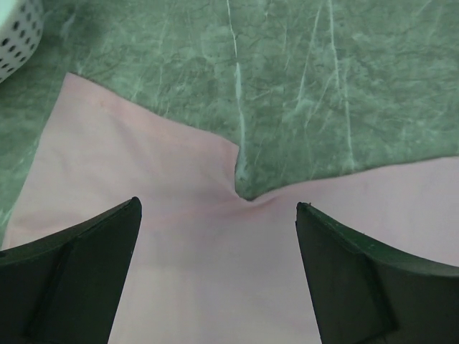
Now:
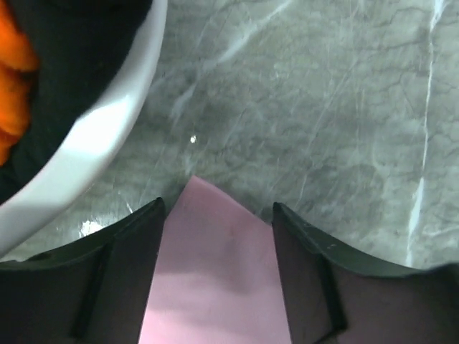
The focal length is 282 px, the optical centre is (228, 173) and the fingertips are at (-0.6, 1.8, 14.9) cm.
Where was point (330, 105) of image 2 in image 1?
[168, 21]
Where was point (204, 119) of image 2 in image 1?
[85, 36]
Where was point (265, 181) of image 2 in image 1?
[135, 74]
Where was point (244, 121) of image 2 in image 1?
[113, 35]
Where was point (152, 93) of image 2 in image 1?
[45, 21]
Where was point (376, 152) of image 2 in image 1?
[204, 48]
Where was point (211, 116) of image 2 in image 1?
[90, 34]
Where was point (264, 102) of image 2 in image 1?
[124, 22]
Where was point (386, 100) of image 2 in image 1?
[203, 15]
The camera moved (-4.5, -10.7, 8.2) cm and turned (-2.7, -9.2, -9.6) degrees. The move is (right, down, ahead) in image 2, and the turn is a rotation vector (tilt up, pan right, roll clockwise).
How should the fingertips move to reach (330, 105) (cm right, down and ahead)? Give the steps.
Match in image 1: (168, 21)
Lens distortion: small
With the camera's turn undone = (168, 21) rotated by (2.7, 9.2, 9.6) degrees = (240, 1)
Shift in y = 1 - 105 = -104 px
Pixels from centre = 1 - 173 = -172 px
Depth = (focal length * move down - pixels from centre * move ahead) / shift = (282 * (-10.7) - (-172) * 8.2) / (-104) = (-3017.4 - (-1410.4)) / (-104) = -1607 / (-104) = 15.5 cm
Right of the camera = (x - centre x) * depth / focal length = (330 - 228) * 15.5 / 282 = 5.6 cm
Down from the camera = (y - centre y) * depth / focal length = (105 - 173) * 15.5 / 282 = -3.7 cm
From the fingertips = (right, down, depth) - fingertips = (5.6, -3.7, 15.5) - (-0.6, 1.8, 14.9) = (6.2, -5.5, 0.6) cm
Is that point where the fingertips would close? no
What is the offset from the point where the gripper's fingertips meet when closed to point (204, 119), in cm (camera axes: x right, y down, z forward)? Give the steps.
Match in image 1: (85, 36)
Lens distortion: small
With the camera's turn undone = (85, 36) rotated by (2.7, 9.2, 9.6) degrees = (159, 10)
Shift in y = 10 - 119 = -109 px
Pixels from centre = 10 - 173 = -163 px
Depth = (focal length * move down - pixels from centre * move ahead) / shift = (282 * (-10.7) - (-163) * 8.2) / (-109) = (-3017.4 - (-1336.6)) / (-109) = -1680.8 / (-109) = 15.4 cm
Right of the camera = (x - centre x) * depth / focal length = (204 - 228) * 15.4 / 282 = -1.3 cm
Down from the camera = (y - centre y) * depth / focal length = (119 - 173) * 15.4 / 282 = -2.9 cm
From the fingertips = (right, down, depth) - fingertips = (-1.3, -2.9, 15.4) - (-0.6, 1.8, 14.9) = (-0.7, -4.7, 0.5) cm
Is that point where the fingertips would close? no
